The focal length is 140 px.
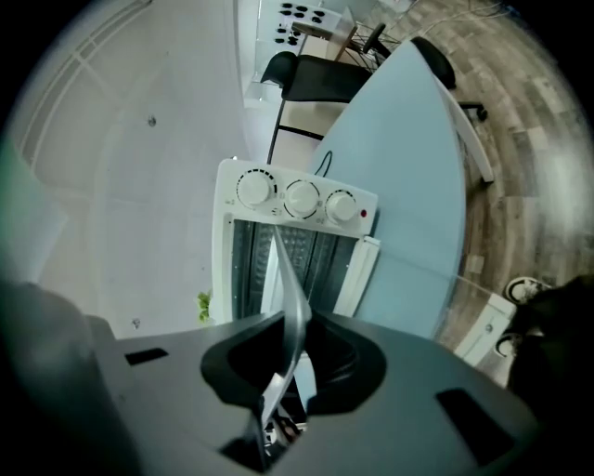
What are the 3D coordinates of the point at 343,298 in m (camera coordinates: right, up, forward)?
(0.089, -0.114, 0.256)

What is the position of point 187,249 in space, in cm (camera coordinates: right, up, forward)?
(-323.5, -26.2, 346.6)

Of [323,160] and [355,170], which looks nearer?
[355,170]

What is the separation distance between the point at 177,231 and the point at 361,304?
14.139ft

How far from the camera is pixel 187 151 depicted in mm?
2571

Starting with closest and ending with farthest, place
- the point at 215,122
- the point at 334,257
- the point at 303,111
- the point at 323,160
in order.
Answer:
the point at 334,257 < the point at 323,160 < the point at 303,111 < the point at 215,122

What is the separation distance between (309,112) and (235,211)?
3.729 ft

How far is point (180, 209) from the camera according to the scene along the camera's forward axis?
2.969 meters

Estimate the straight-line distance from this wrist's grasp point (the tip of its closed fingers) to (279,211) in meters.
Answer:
0.124

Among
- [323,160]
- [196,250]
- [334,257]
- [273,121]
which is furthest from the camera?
[196,250]

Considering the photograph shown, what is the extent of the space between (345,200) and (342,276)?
0.180 meters

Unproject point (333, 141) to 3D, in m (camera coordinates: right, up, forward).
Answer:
(0.142, 0.400, 0.488)

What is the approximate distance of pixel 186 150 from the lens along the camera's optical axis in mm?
2527

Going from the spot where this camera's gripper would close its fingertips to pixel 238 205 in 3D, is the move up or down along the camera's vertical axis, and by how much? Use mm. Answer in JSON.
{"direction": "up", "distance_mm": 99}

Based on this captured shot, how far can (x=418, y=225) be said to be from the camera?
160 mm

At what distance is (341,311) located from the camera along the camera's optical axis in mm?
256

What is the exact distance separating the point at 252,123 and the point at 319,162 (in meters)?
4.346

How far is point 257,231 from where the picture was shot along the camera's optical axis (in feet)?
1.390

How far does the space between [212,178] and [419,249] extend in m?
5.236

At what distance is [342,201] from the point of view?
0.187 metres

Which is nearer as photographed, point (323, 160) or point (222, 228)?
point (222, 228)

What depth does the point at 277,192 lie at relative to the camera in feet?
0.589

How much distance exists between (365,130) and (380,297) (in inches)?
15.60

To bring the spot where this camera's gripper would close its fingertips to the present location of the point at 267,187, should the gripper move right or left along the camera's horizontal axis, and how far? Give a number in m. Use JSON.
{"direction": "left", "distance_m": 0.031}

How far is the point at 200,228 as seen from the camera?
388.7 cm

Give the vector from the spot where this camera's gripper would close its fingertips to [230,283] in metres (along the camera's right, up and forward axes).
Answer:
(-0.106, -0.018, 0.108)
